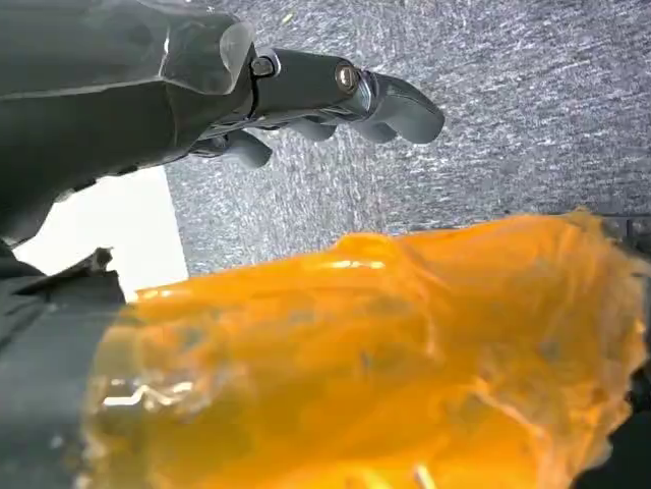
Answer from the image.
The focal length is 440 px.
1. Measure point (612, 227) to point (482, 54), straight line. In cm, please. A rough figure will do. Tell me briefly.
Taking depth into account, point (612, 227) and point (482, 54) are 29 centimeters apart.
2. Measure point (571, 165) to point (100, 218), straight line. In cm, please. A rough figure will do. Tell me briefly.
Taking depth into account, point (571, 165) and point (100, 218) are 126 centimeters apart.
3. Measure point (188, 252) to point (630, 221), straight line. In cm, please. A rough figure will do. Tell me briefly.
Taking depth into account, point (188, 252) and point (630, 221) are 124 centimeters apart.
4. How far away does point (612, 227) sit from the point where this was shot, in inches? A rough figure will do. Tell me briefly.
Point (612, 227) has a depth from the camera of 21 inches.
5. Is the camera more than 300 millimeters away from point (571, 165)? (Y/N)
Y
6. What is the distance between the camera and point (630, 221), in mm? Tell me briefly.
Along the camera's viewing axis, point (630, 221) is 530 millimeters out.
